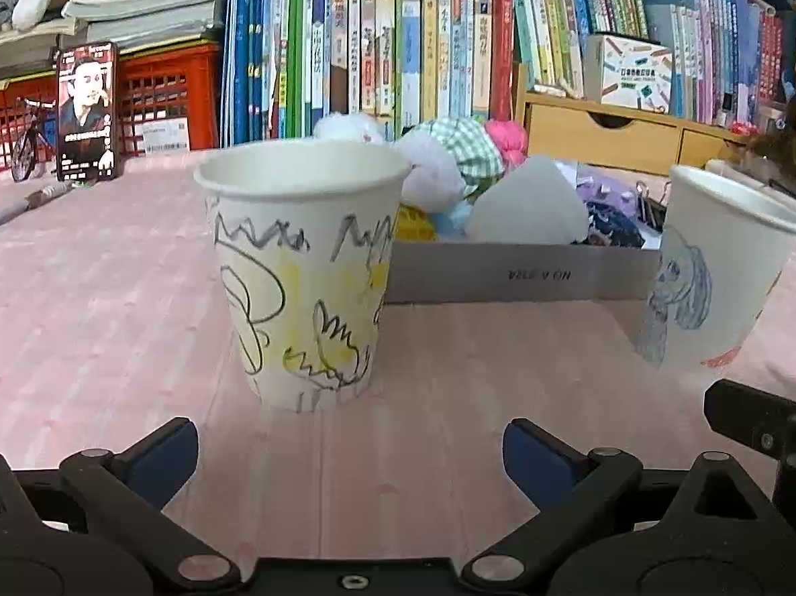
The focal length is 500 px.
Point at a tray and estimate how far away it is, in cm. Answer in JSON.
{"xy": [519, 282], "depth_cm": 25.0}
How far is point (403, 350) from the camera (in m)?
0.218
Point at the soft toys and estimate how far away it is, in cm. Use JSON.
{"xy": [458, 175], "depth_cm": 29.5}
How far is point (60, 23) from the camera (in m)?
0.429
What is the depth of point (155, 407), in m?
0.180
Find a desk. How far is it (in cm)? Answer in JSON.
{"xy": [22, 309], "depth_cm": 24.0}
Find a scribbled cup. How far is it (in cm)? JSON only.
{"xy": [301, 275], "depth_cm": 15.2}
